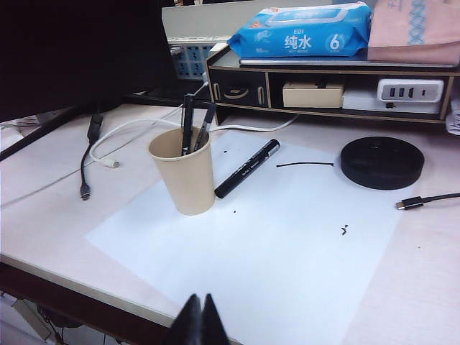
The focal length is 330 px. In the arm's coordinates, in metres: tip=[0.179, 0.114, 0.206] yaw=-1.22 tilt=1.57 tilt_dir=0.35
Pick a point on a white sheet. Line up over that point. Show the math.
White sheet: pixel (287, 244)
Where the gripper would land: below the picture
Offset right in the picture ≈ 0.039 m
Offset up in the picture ≈ 0.198 m
Picture right, in the arm's axes = (cos(yaw), sin(yaw)) = (cos(-1.22), sin(-1.22)) = (0.344, -0.939)
Picture up, in the arm's axes = (-sin(yaw), cos(yaw)) = (0.939, 0.344)
Move = offset right * picture right + offset up * picture up = 0.039 * (0.344, -0.939) + 0.198 * (0.939, 0.344) = (0.199, 0.031) m
Target = tip + move = (0.179, 0.114) + (0.199, 0.031) = (0.378, 0.145) m
Distance to move = sqrt(0.199^2 + 0.031^2) = 0.201 m
Lined up before moving (within 0.02 m)? 0.201 >= 0.02, so no
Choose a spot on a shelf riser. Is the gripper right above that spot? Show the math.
Shelf riser: pixel (323, 111)
Where the gripper would land: below the picture
Offset right in the picture ≈ 0.122 m
Offset up in the picture ≈ 0.417 m
Picture right, in the arm's axes = (cos(yaw), sin(yaw)) = (cos(-1.22), sin(-1.22)) = (0.344, -0.939)
Picture up, in the arm's axes = (-sin(yaw), cos(yaw)) = (0.939, 0.344)
Move = offset right * picture right + offset up * picture up = 0.122 * (0.344, -0.939) + 0.417 * (0.939, 0.344) = (0.434, 0.029) m
Target = tip + move = (0.179, 0.114) + (0.434, 0.029) = (0.613, 0.143) m
Distance to move = sqrt(0.434^2 + 0.029^2) = 0.435 m
Lined up (within 0.02 m)? 0.435 >= 0.02, so no
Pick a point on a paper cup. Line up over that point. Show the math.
Paper cup: pixel (184, 175)
Where the gripper would land: below the picture
Offset right in the picture ≈ -0.068 m
Offset up in the picture ≈ 0.248 m
Picture right, in the arm's axes = (cos(yaw), sin(yaw)) = (cos(-1.22), sin(-1.22)) = (0.344, -0.939)
Picture up, in the arm's axes = (-sin(yaw), cos(yaw)) = (0.939, 0.344)
Move = offset right * picture right + offset up * picture up = -0.068 * (0.344, -0.939) + 0.248 * (0.939, 0.344) = (0.209, 0.149) m
Target = tip + move = (0.179, 0.114) + (0.209, 0.149) = (0.388, 0.263) m
Distance to move = sqrt(0.209^2 + 0.149^2) = 0.257 m
Lined up before moving (within 0.02 m)? 0.257 >= 0.02, so no
